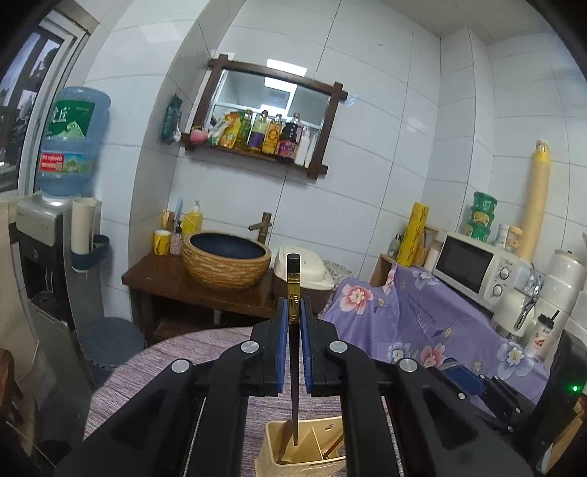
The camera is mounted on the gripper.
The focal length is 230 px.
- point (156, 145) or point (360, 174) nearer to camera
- Point (156, 145)
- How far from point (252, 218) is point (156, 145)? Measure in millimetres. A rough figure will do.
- About 619 mm
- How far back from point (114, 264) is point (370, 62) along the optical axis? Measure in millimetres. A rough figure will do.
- About 281 mm
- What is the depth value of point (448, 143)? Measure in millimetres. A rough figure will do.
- About 1059 mm
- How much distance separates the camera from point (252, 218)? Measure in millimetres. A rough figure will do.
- About 1164 mm
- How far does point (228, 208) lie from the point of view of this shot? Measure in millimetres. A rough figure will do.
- About 1127 mm
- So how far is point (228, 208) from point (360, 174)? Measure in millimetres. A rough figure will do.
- About 754 mm
